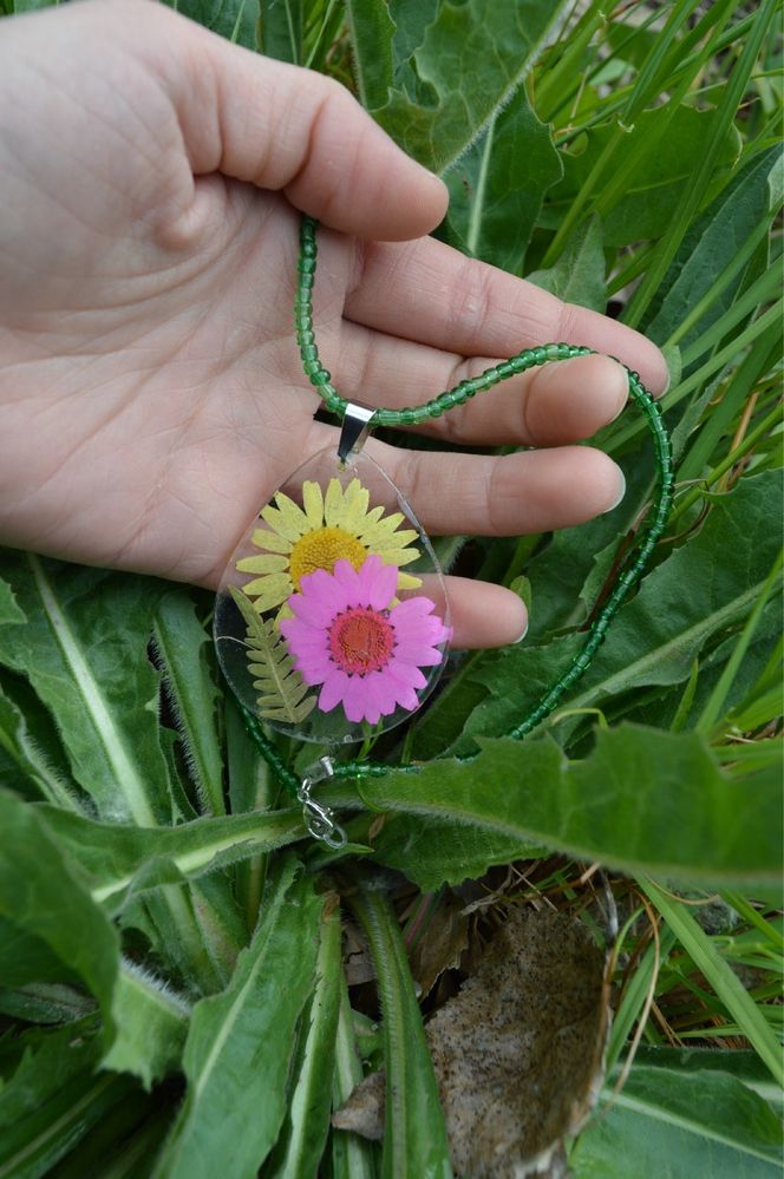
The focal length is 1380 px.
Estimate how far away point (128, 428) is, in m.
0.295
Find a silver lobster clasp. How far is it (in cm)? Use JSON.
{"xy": [319, 810], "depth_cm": 28.4}
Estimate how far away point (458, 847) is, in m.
0.279
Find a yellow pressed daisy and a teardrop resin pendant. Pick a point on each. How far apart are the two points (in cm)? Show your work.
Yellow pressed daisy: pixel (322, 541), depth ≈ 28.3 cm
Teardrop resin pendant: pixel (334, 607), depth ≈ 27.9 cm
Gap in the image plane ≈ 1.4 cm
Depth gap = 28.3 - 27.9 = 0.4 cm
Total distance = √(gap in the image plane² + depth gap²) = √(1.4² + 0.4²) = 1.5 cm
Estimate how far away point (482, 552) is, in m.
0.335
